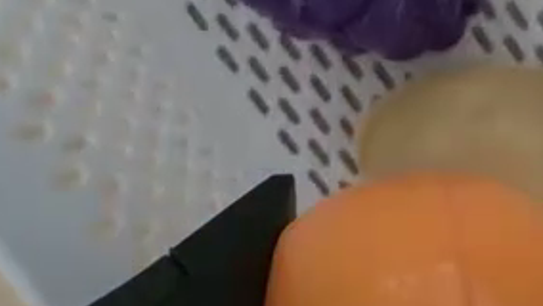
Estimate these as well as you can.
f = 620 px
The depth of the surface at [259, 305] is 81 mm.
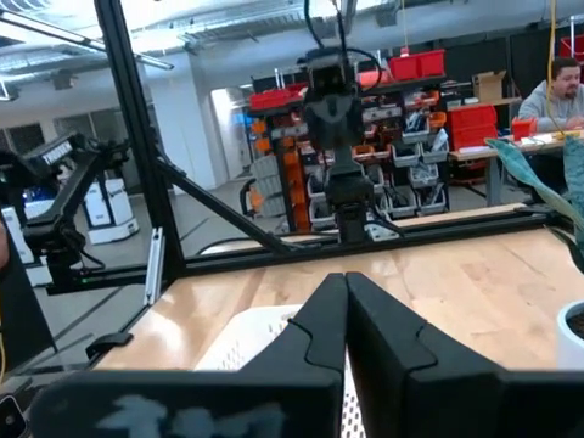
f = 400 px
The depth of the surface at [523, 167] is 265 mm.
